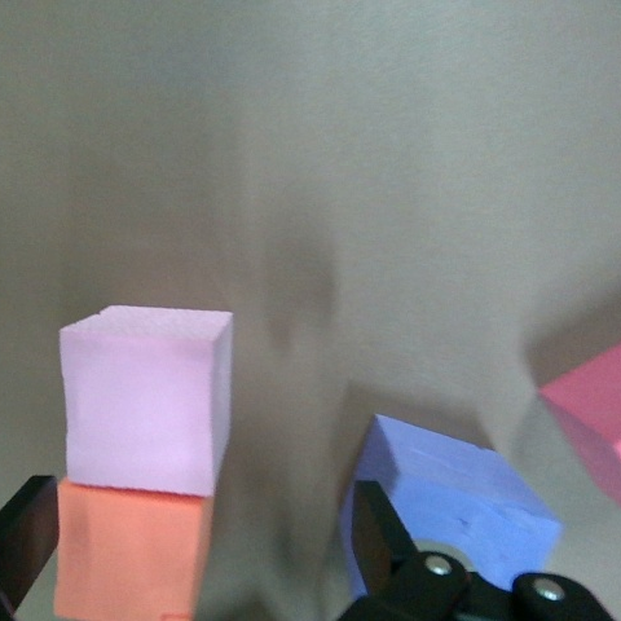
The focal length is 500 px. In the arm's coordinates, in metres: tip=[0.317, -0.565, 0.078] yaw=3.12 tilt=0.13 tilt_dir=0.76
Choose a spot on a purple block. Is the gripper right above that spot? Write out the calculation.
Purple block: at (457, 494)
Where the gripper would land: (221, 453)
Offset right in the picture ≈ 0.089 m
Offset up in the picture ≈ -0.010 m
Picture right, in the arm's axes = (cos(yaw), sin(yaw)) = (cos(3.12), sin(3.12)) = (-1.000, 0.022)
Picture up, in the arm's axes = (-sin(yaw), cos(yaw)) = (-0.022, -1.000)
Move = offset right × picture right + offset up × picture up = 0.089 × (-1.000, 0.022) + (-0.010) × (-0.022, -1.000) = (-0.089, 0.012) m
Target = tip + move = (0.317, -0.565) + (-0.089, 0.012) = (0.228, -0.553) m
Distance to move = √((-0.089)² + 0.012²) = 0.090 m
Lined up (within 0.02 m)? 0.090 ≥ 0.02, so no
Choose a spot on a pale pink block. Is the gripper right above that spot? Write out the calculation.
Pale pink block: at (146, 371)
Where the gripper would land: (221, 453)
Offset right in the picture ≈ -0.026 m
Offset up in the picture ≈ 0.036 m
Picture right, in the arm's axes = (cos(yaw), sin(yaw)) = (cos(3.12), sin(3.12)) = (-1.000, 0.022)
Picture up, in the arm's axes = (-sin(yaw), cos(yaw)) = (-0.022, -1.000)
Move = offset right × picture right + offset up × picture up = -0.026 × (-1.000, 0.022) + 0.036 × (-0.022, -1.000) = (0.025, -0.037) m
Target = tip + move = (0.317, -0.565) + (0.025, -0.037) = (0.342, -0.602) m
Distance to move = √(0.025² + (-0.037)²) = 0.045 m
Lined up (within 0.02 m)? 0.045 ≥ 0.02, so no
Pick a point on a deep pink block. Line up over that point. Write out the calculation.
Deep pink block: at (598, 401)
Where the gripper would land: (221, 453)
Offset right in the picture ≈ 0.151 m
Offset up in the picture ≈ 0.017 m
Picture right, in the arm's axes = (cos(yaw), sin(yaw)) = (cos(3.12), sin(3.12)) = (-1.000, 0.022)
Picture up, in the arm's axes = (-sin(yaw), cos(yaw)) = (-0.022, -1.000)
Move = offset right × picture right + offset up × picture up = 0.151 × (-1.000, 0.022) + 0.017 × (-0.022, -1.000) = (-0.151, -0.014) m
Target = tip + move = (0.317, -0.565) + (-0.151, -0.014) = (0.166, -0.579) m
Distance to move = √((-0.151)² + (-0.014)²) = 0.152 m
Already lined up (within 0.02 m)? 0.152 ≥ 0.02, so no
